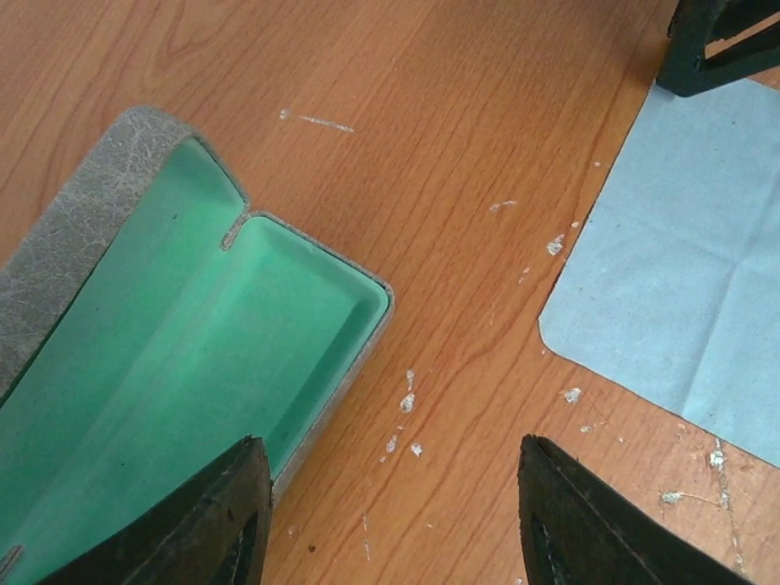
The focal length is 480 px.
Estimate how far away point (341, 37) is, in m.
0.21
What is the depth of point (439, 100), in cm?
19.8
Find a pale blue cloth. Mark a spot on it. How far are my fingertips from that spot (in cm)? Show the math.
Where the fingertips would meet: at (392, 468), depth ≈ 9.5 cm
Pale blue cloth: at (664, 301), depth ≈ 17.5 cm
Ahead = object depth - fingertip depth = 17.5 - 9.5 = 8.0 cm
Right of the fingertips ≈ 10.2 cm
Down from the fingertips ≈ -3.2 cm
Total distance = √(ahead² + right² + down²) = √(8.0² + 10.2² + (-3.2)²) = 13.4 cm
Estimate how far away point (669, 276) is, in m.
0.18
